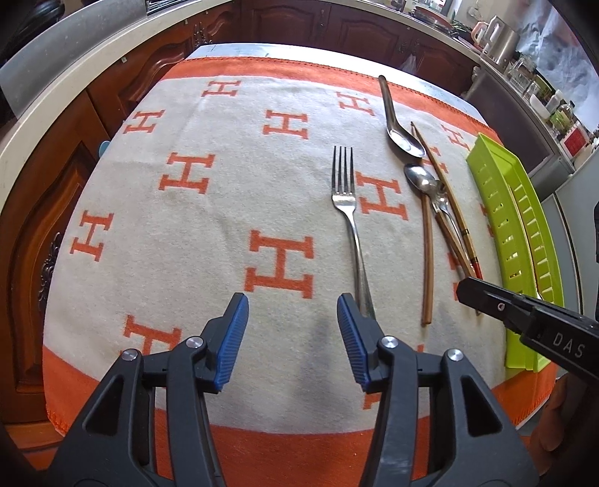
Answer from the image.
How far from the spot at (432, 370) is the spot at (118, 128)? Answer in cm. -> A string stretched from the spot at (118, 128) to the spot at (432, 370) would measure 48.3 centimeters.
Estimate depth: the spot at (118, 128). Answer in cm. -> From the viewpoint of this photo, the spot at (118, 128) is 28.3 centimeters away.
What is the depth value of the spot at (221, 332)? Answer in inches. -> The camera is separated from the spot at (221, 332) by 3.3 inches.
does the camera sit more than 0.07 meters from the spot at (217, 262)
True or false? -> true
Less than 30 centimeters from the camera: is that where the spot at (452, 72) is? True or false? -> false
